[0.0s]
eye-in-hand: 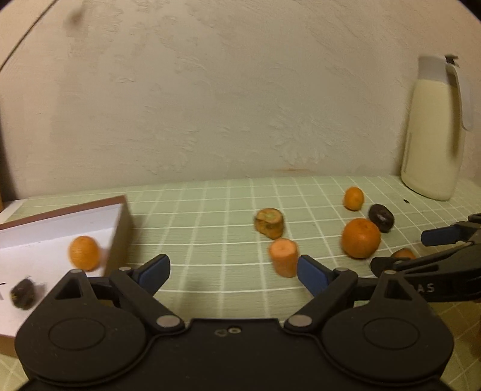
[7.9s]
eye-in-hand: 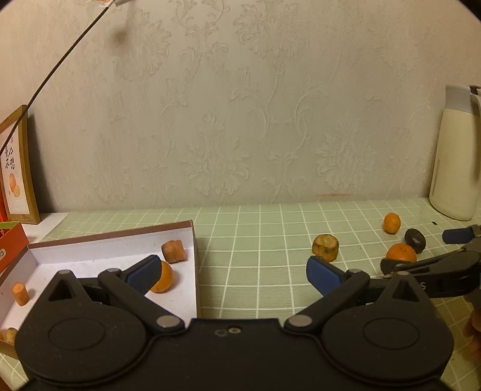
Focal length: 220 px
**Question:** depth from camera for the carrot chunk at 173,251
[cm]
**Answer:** Around 28.6 centimetres.

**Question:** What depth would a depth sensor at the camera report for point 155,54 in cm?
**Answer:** The camera is 35.4 centimetres from point 155,54.

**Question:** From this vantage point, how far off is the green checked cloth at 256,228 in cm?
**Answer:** It's roughly 36.2 centimetres from the lens.

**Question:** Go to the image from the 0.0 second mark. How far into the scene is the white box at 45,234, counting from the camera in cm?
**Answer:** Its depth is about 25.2 centimetres.

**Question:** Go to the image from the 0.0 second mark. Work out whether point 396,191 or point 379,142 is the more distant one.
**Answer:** The farther one is point 379,142.

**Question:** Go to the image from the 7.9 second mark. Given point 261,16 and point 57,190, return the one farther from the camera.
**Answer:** Point 57,190.

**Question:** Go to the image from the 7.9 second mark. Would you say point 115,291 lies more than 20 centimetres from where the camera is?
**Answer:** No

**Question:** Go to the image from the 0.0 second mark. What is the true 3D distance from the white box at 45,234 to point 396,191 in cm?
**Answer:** 60.8 centimetres

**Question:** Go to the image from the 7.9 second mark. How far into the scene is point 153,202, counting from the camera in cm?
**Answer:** Estimated at 49.2 centimetres.

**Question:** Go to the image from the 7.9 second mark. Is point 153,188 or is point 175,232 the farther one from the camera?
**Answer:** Point 153,188, it's more distant.

